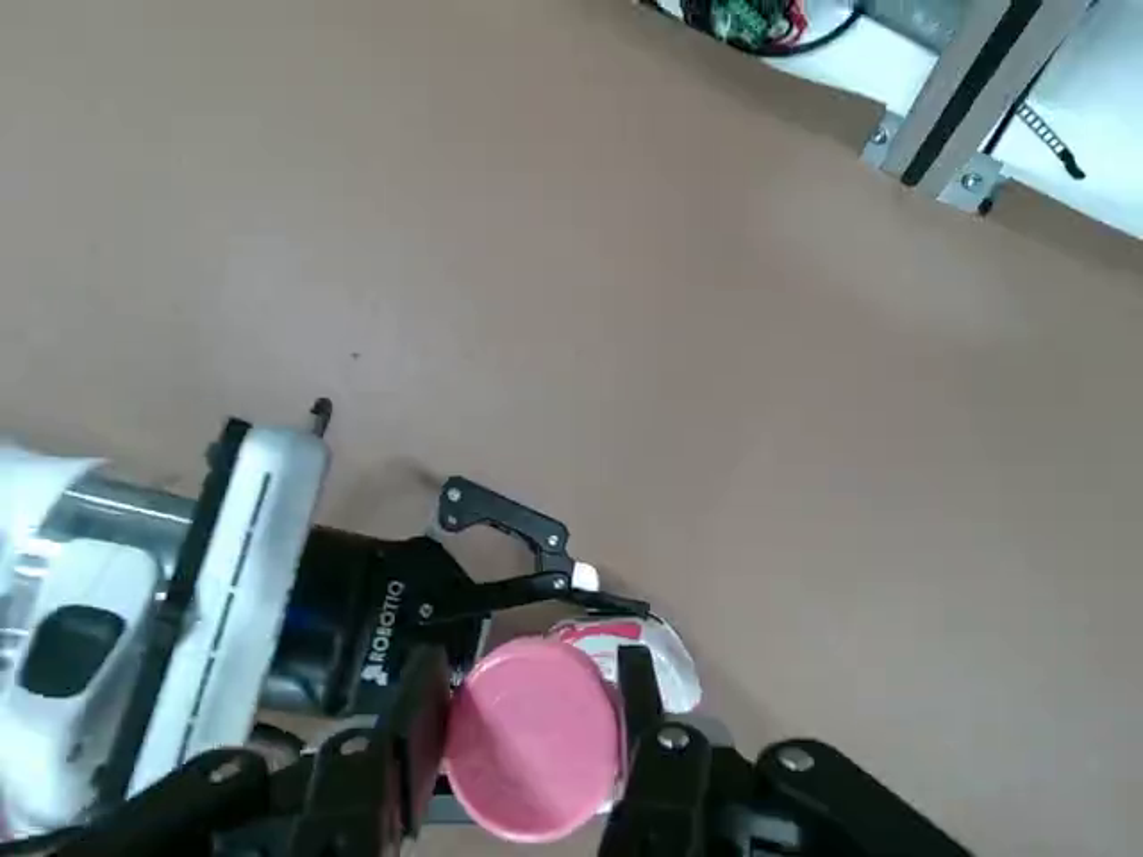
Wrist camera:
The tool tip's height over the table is twenty-three centimetres.
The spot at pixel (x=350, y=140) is zero centimetres above the table.
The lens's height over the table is thirty-nine centimetres.
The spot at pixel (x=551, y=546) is nine centimetres above the table.
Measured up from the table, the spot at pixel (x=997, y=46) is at nine centimetres.
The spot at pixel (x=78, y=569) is seventeen centimetres above the table.
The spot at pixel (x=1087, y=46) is six centimetres above the table.
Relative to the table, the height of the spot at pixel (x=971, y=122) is five centimetres.
